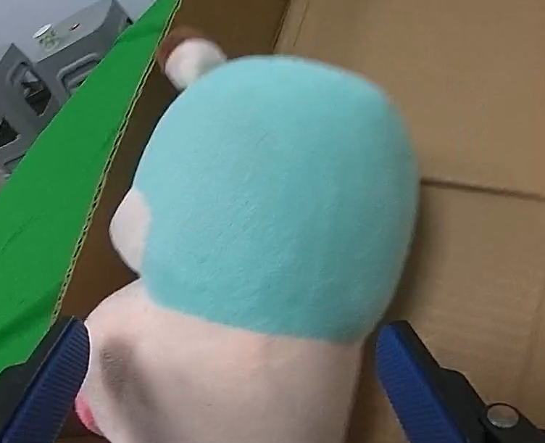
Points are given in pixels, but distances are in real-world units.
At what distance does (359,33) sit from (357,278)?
16.5cm

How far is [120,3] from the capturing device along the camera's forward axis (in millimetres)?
1546

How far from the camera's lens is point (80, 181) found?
0.39 meters

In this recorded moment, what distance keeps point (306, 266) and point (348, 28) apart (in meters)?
0.18

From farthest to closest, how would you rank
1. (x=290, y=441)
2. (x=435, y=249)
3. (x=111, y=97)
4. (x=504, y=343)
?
(x=111, y=97) > (x=435, y=249) > (x=504, y=343) > (x=290, y=441)

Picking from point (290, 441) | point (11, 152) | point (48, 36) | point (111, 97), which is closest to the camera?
point (290, 441)

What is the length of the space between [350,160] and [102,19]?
144.7cm

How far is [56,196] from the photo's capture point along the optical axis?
0.39 m

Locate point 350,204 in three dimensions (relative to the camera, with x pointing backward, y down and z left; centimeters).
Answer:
(-13.6, -0.5, -2.4)

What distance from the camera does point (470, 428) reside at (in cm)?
7.4

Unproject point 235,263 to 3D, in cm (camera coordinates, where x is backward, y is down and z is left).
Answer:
(-13.0, 1.2, 1.1)

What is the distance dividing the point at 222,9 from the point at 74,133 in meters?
0.29

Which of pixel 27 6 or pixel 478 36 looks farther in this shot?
pixel 27 6

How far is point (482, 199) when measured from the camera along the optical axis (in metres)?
0.19

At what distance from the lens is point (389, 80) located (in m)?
0.23

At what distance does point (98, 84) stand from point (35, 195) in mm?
172

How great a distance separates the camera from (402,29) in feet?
0.75

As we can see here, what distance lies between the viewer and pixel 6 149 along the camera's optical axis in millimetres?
1721

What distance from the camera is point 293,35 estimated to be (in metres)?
0.26

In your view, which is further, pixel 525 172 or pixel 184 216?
pixel 525 172

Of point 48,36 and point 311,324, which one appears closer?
point 311,324

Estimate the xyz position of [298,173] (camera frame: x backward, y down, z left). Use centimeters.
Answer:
(-13.2, -1.4, -0.8)

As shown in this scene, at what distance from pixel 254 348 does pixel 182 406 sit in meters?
0.03
